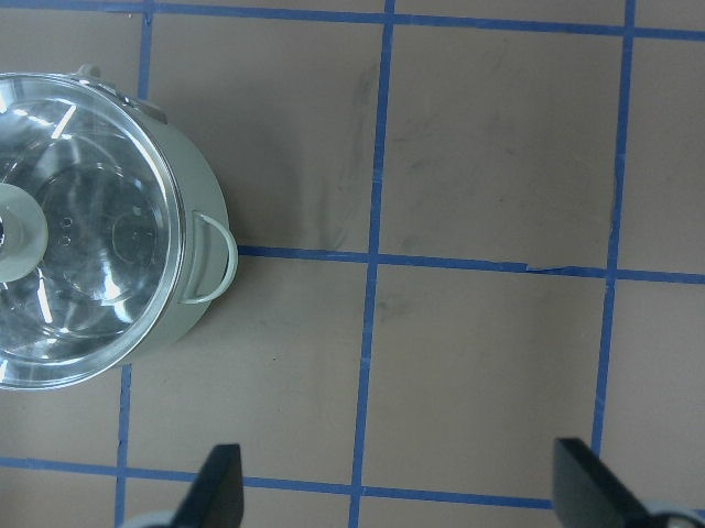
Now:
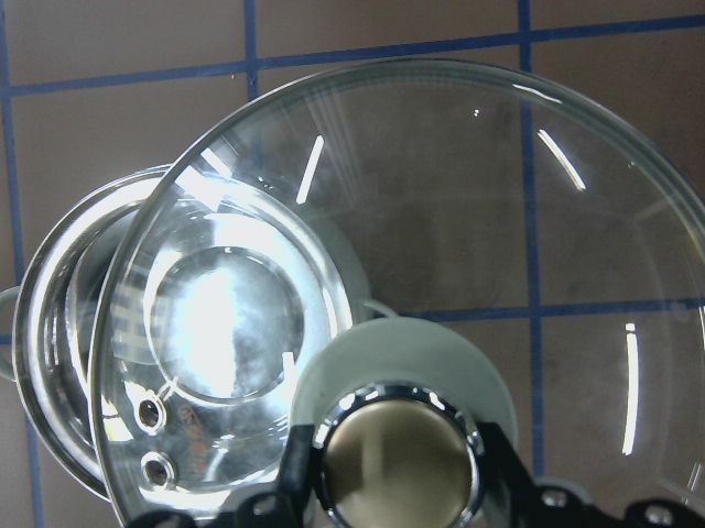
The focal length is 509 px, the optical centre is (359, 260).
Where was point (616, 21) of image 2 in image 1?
[471, 13]
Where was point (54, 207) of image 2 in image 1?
out of view
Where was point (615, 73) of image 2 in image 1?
[465, 58]
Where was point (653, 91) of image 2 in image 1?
[495, 78]
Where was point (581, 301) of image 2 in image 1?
[413, 254]
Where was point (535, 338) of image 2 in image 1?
[371, 282]
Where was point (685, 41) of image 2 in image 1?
[527, 38]
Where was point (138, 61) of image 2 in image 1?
out of view
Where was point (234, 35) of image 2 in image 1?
out of view
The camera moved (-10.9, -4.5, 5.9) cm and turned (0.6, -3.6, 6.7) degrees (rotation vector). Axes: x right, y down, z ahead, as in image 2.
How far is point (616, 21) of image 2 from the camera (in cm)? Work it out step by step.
In image 1: (471, 13)
Lens distortion: small
Without the rotation = (471, 13) rotated by (-0.6, 3.6, -6.7) degrees = (475, 3)
Shift in x = 475 - 616 = -141 px
Pixels from centre = 475 - 359 = 116 px
Depth = (focal length · move right - pixels from centre · move ahead) / shift = (509 · (-10.9) - 116 · 5.9) / (-141) = (-5548.1 - 684.4) / (-141) = -6232.5 / (-141) = 44.2 cm
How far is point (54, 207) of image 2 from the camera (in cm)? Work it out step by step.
In image 1: out of view, so can't triangulate
Estimated depth ≈ 48.5 cm
